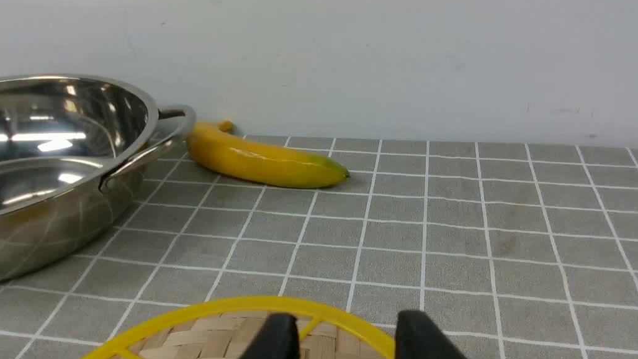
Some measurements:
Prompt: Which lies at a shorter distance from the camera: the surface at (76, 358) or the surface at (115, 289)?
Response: That's the surface at (76, 358).

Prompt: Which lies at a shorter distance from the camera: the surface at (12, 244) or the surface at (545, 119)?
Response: That's the surface at (12, 244).

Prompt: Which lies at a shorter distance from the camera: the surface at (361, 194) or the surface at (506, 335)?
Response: That's the surface at (506, 335).

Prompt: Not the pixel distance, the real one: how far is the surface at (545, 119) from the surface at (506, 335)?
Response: The distance is about 11.4 inches.

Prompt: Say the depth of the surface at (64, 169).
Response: I'd say 21.4 inches.

